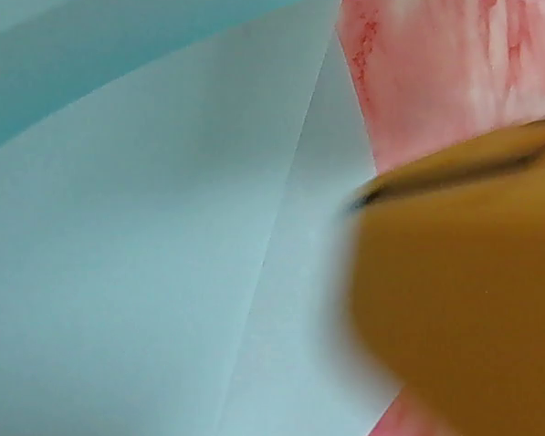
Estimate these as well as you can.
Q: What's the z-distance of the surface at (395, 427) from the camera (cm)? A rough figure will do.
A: 14cm.
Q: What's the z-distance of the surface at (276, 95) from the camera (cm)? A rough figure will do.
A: 10cm.
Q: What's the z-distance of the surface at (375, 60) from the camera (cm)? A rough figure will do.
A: 12cm.
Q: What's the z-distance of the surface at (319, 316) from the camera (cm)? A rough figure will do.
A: 11cm.
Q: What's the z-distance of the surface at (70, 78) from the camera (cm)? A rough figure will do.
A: 7cm.
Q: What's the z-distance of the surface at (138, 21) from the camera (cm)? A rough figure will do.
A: 8cm.
